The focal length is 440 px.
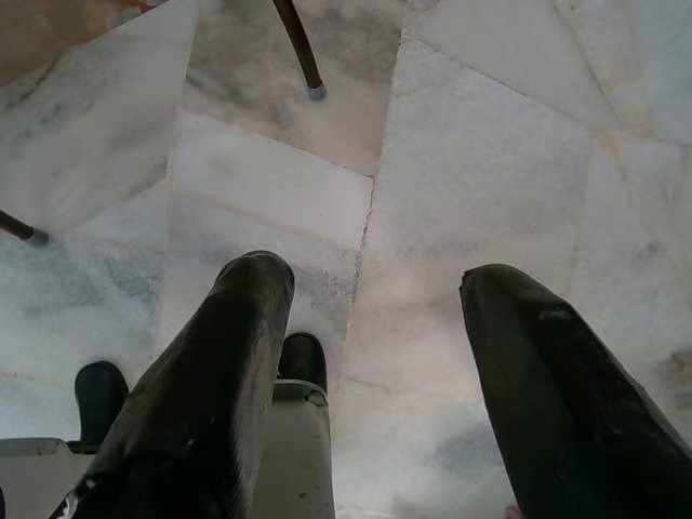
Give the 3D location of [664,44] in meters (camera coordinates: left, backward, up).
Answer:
(-0.527, -0.709, 0.342)

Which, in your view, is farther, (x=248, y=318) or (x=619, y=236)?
(x=619, y=236)

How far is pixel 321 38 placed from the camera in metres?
0.680

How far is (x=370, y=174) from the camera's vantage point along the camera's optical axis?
673 millimetres

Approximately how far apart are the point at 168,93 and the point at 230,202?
0.650 feet

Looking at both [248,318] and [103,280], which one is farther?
[103,280]

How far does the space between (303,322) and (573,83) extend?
580 mm

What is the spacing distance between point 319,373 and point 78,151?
0.499 m

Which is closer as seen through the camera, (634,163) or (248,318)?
(248,318)

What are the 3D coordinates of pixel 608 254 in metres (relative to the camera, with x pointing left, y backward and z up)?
(-0.422, -0.687, -0.004)

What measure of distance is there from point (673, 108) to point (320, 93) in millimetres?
578

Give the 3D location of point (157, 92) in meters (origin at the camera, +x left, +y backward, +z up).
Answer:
(0.292, -0.669, 0.248)

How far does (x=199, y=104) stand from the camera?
2.197 ft

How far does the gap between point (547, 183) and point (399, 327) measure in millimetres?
330

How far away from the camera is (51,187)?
0.656 meters

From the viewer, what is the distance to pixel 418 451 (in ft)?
2.157

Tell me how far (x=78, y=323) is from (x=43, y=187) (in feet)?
0.707

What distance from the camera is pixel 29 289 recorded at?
644 mm

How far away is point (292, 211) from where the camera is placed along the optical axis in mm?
666

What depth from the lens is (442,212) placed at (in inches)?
26.59

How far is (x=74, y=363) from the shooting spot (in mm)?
641
